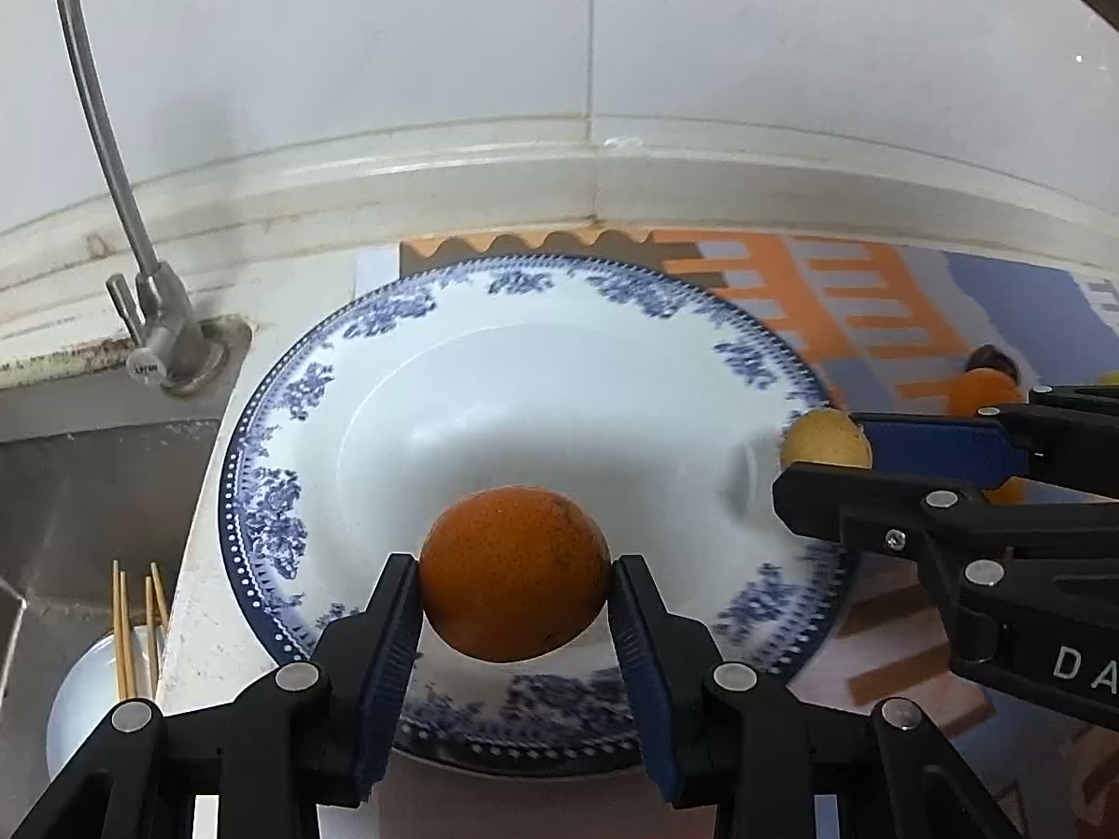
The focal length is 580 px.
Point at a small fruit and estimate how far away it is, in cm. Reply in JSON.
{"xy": [513, 566], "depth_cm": 10.4}
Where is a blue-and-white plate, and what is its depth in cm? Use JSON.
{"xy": [612, 385], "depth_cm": 21.6}
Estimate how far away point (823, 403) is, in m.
0.192
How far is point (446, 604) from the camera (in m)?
0.106
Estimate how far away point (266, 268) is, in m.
0.295
